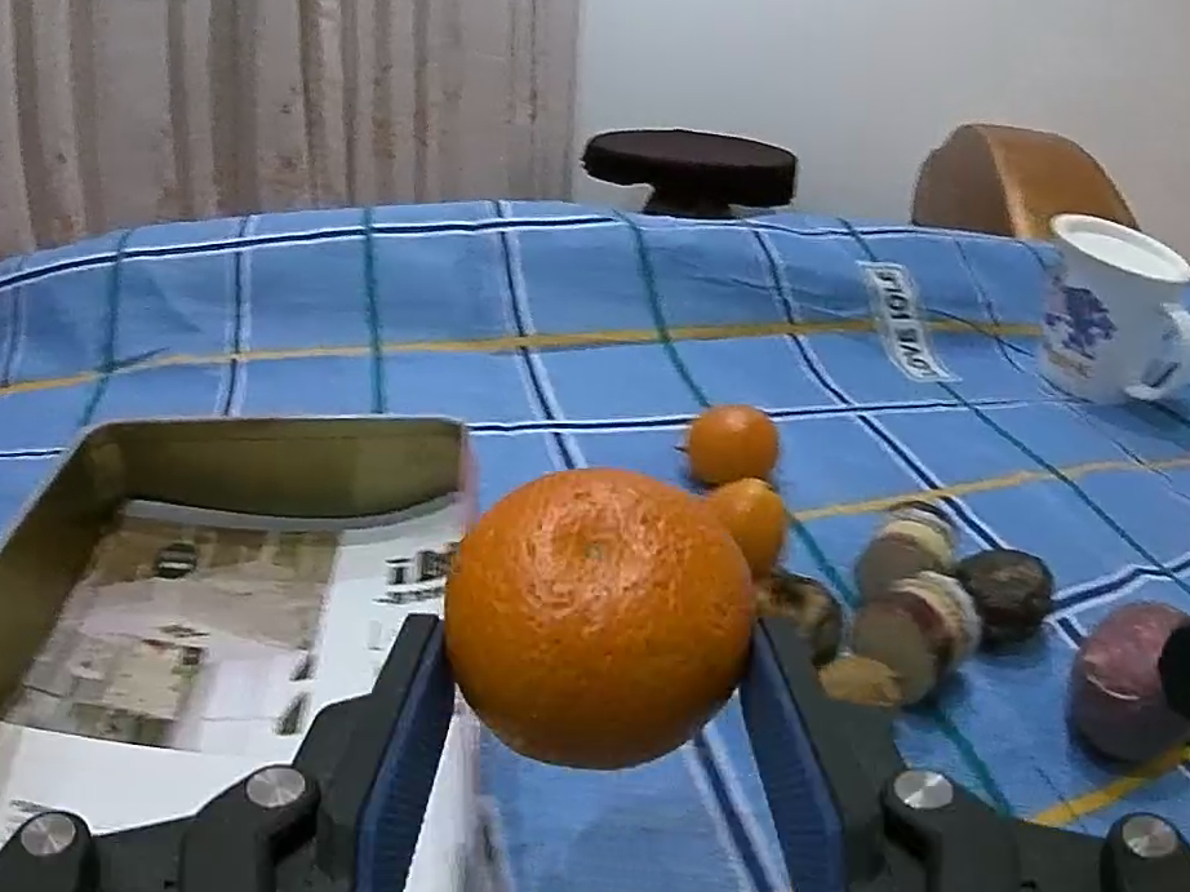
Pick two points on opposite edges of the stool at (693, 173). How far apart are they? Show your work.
Actual span ≈ 59.1 cm
Edge pixels: (582, 164), (794, 182)
Span in pixels = √((794 - 582)² + (182 - 164)²) = 213 px
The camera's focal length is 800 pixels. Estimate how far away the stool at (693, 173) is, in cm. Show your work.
Distance from the camera = focal length · actual span / span in pixels = 800 · 59.1 / 213 = 222.0 cm
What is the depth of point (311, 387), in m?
0.38
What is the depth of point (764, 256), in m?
0.46
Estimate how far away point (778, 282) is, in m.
0.45
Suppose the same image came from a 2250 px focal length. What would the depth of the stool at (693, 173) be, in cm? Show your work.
Distance from the camera = focal length · actual span / span in pixels = 2250 · 59.1 / 213 = 624.3 cm
